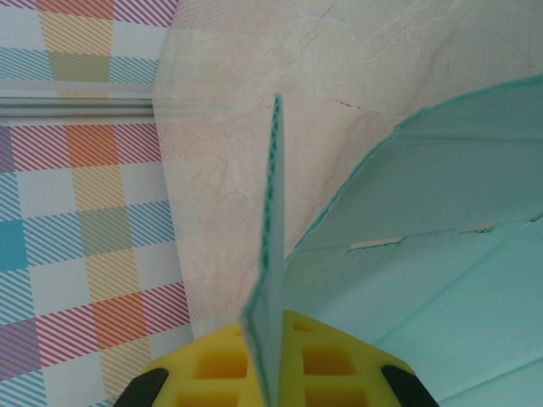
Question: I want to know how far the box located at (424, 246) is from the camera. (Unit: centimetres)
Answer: 16 centimetres

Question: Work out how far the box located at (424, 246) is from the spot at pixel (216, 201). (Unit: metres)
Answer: 0.29 metres

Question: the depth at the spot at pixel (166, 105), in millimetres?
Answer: 563 millimetres

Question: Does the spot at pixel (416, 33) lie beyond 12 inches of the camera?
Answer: No

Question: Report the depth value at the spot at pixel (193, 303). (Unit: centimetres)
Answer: 59 centimetres

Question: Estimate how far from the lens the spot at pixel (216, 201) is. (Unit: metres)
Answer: 0.42 metres

